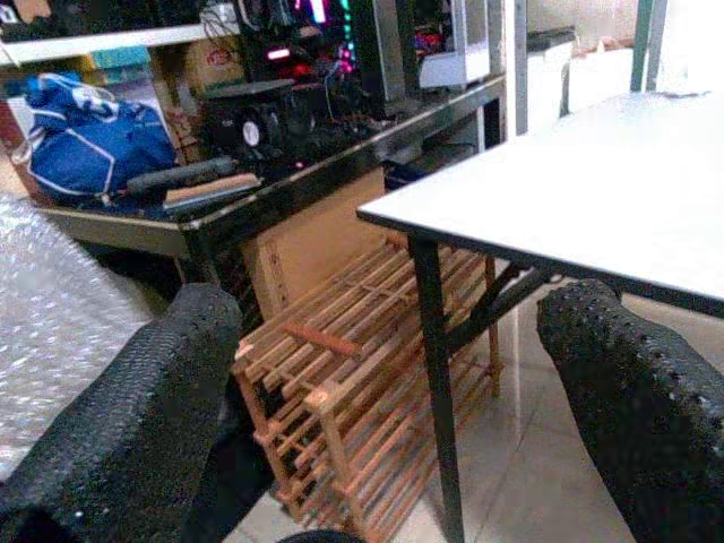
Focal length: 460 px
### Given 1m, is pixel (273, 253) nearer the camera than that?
Yes

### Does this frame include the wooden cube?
No

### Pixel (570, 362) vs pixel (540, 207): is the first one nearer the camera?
Yes

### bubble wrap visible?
Yes

